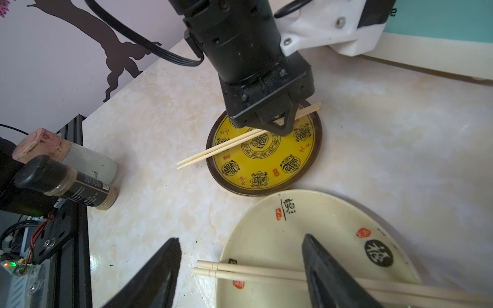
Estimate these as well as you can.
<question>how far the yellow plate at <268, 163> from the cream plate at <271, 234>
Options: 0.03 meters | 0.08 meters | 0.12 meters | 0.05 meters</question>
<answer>0.08 meters</answer>
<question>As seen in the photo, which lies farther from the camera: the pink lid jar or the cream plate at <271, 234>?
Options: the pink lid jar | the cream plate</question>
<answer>the pink lid jar</answer>
